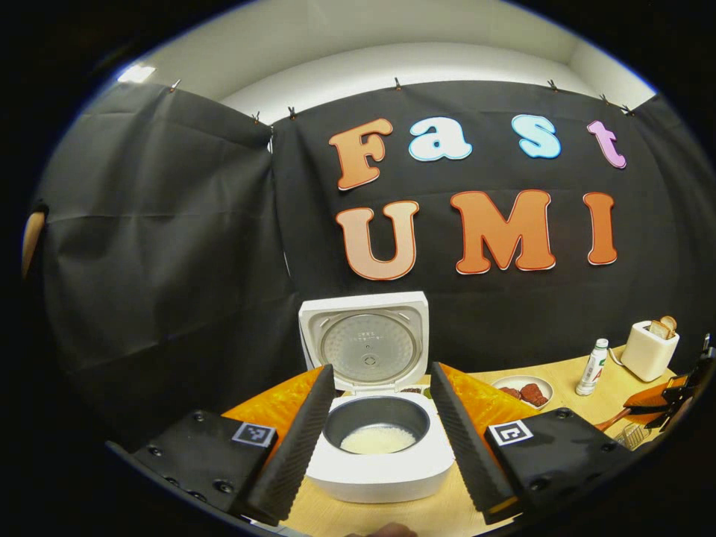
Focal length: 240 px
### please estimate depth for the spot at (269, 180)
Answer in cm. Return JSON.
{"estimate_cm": 103.5}

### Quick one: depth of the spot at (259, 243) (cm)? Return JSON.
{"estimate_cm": 92.0}

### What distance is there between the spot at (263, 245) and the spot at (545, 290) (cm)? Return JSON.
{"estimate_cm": 111.2}

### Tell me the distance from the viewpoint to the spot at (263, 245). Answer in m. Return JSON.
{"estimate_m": 0.946}

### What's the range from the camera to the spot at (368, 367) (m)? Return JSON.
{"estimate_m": 0.455}

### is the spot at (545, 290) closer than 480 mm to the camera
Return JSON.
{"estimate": false}

